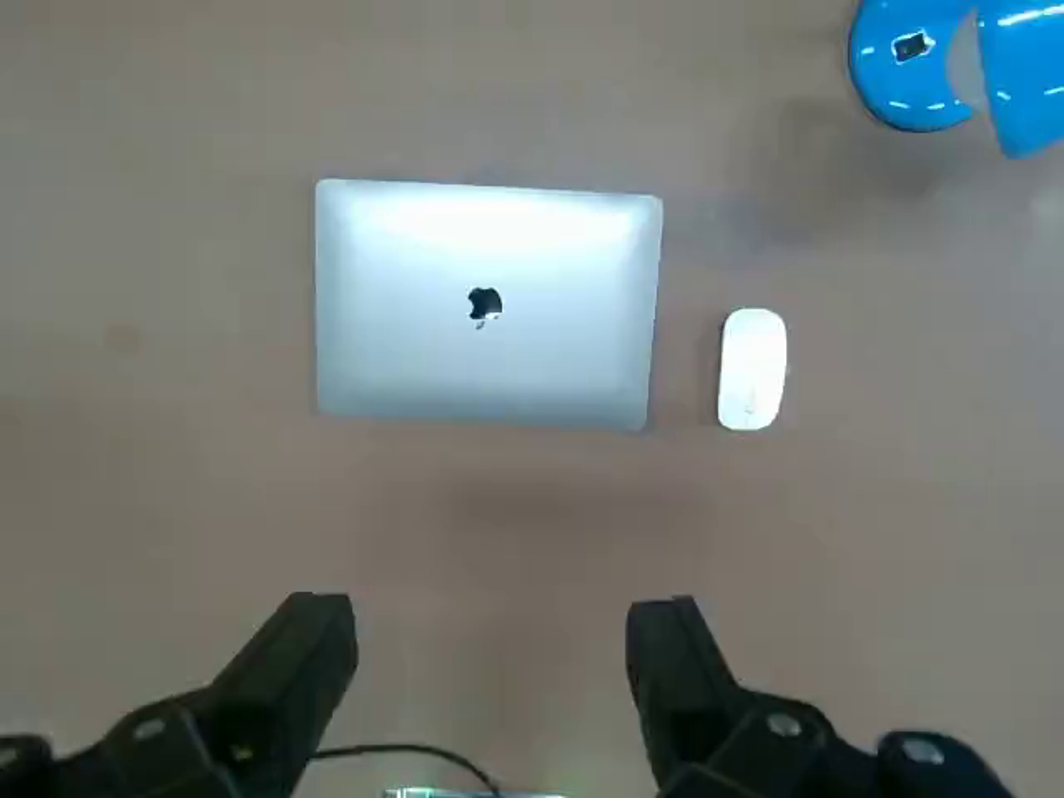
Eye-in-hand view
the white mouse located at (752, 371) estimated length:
0.11 meters
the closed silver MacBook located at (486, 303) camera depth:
0.57 meters
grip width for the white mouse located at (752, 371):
0.06 meters
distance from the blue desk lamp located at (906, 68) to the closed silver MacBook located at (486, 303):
0.41 meters
